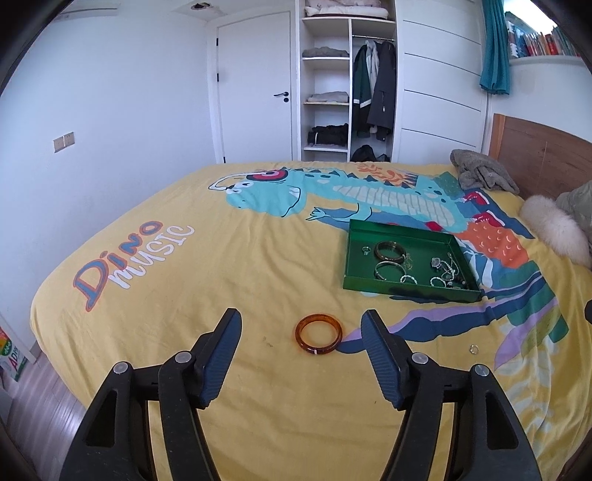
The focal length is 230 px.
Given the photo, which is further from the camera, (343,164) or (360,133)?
(360,133)

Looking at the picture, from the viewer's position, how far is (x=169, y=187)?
39.82 inches

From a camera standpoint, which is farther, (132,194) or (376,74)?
(132,194)

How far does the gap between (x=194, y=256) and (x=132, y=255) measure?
0.699 ft

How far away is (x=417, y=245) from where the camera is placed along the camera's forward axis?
0.538 metres

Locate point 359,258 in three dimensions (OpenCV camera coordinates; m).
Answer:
(0.131, 0.014, 0.501)

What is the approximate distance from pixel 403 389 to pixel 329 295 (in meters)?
0.355

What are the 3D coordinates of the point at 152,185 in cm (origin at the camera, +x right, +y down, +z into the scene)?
(-127.7, -56.9, 159.3)

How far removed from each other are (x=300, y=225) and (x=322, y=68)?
5.992 ft

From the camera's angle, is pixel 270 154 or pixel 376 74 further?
pixel 270 154

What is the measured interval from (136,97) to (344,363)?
2099 mm

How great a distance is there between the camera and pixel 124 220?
2.369 feet

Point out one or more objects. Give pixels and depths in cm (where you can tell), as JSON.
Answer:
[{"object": "wooden headboard", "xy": [537, 163]}, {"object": "amber bangle", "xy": [318, 334]}, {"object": "grey garment", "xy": [481, 175], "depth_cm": 71.0}, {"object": "small silver ring", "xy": [474, 349]}, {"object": "dark bangle", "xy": [389, 251]}, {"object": "open wardrobe", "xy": [344, 89]}]

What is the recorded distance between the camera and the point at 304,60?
4.170 ft

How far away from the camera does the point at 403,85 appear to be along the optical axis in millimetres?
1147

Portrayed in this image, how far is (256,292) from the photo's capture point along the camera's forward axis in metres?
0.423

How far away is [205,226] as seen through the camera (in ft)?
2.061

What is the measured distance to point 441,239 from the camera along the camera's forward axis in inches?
21.30
